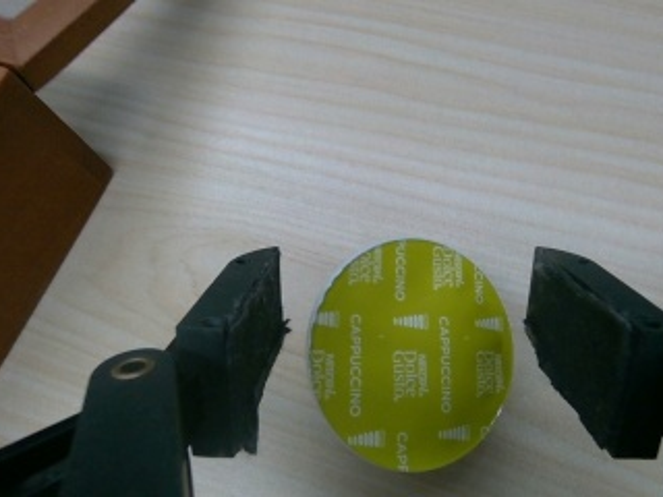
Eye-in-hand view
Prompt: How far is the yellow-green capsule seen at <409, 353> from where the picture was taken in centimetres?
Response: 8.2

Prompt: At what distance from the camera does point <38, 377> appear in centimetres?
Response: 14.7

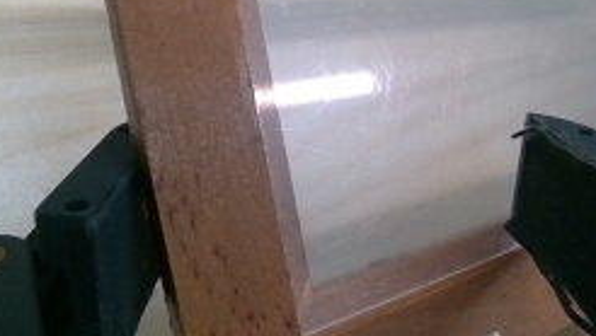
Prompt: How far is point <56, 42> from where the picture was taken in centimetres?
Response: 15.0

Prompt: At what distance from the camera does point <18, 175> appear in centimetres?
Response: 13.1

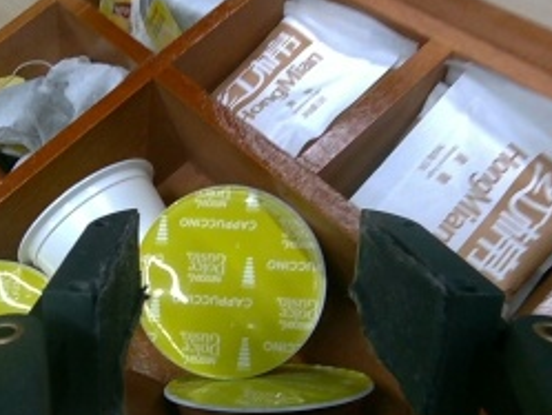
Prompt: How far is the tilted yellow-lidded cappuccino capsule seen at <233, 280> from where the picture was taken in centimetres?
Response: 12.8

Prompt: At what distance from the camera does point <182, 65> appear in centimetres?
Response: 15.7

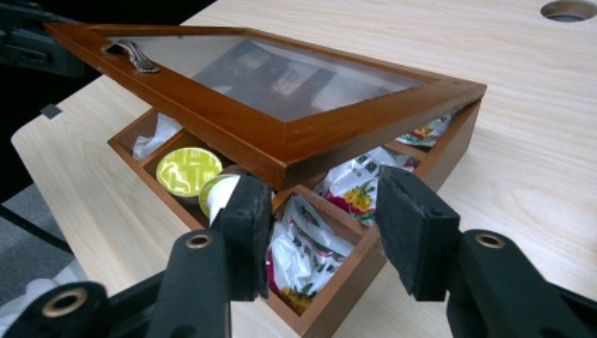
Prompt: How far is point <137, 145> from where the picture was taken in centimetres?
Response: 30.2

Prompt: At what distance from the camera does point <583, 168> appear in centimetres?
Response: 21.8

